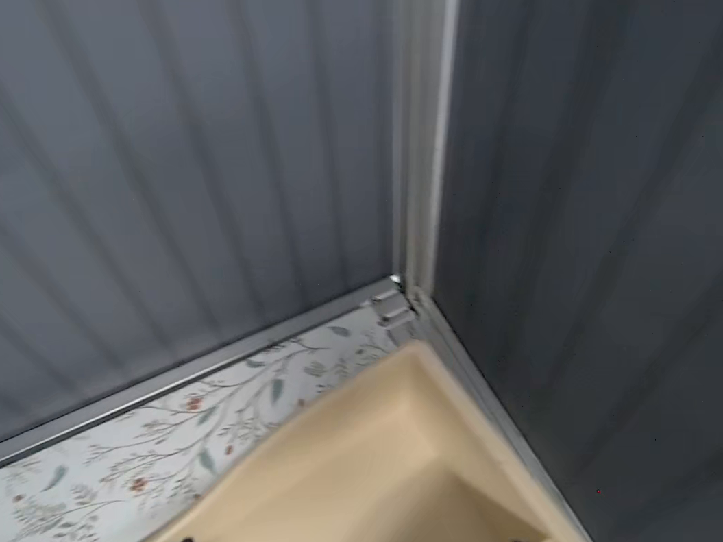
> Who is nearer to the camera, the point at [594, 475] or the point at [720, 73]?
the point at [720, 73]
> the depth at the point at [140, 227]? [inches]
16.4 in
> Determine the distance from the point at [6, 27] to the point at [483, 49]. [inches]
12.5 in
